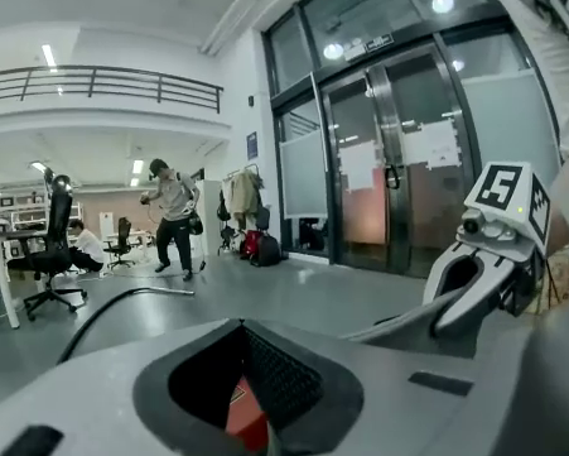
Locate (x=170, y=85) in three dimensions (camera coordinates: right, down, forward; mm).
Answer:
(-2141, -2957, 2843)

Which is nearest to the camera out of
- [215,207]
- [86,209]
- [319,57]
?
[319,57]

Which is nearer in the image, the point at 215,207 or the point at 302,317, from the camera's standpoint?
the point at 302,317

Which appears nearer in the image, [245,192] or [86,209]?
[245,192]

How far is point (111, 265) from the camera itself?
3.134 metres

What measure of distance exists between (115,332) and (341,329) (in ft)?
4.954

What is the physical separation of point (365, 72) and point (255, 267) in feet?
9.823

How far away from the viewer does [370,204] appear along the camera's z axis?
2292mm

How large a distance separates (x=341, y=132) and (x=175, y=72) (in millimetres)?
3636

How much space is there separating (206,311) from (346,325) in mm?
1038

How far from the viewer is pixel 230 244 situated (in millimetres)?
3355

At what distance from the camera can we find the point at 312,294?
172.7 centimetres

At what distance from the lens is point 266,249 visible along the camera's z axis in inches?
107.78

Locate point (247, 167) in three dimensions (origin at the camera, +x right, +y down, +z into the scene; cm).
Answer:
(-59.1, -102.8, 307.5)

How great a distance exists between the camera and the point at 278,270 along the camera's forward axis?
2.483m

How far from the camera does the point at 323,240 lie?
291.4 cm

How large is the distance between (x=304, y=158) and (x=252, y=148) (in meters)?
0.955

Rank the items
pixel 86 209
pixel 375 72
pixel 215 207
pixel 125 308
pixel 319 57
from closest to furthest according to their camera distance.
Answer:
1. pixel 125 308
2. pixel 375 72
3. pixel 319 57
4. pixel 215 207
5. pixel 86 209

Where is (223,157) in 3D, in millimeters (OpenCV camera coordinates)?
(-1304, -1597, 3930)

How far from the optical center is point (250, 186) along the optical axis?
281.8 centimetres

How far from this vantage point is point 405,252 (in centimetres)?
206.0

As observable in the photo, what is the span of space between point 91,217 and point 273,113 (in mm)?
7497

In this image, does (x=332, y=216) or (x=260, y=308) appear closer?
(x=260, y=308)
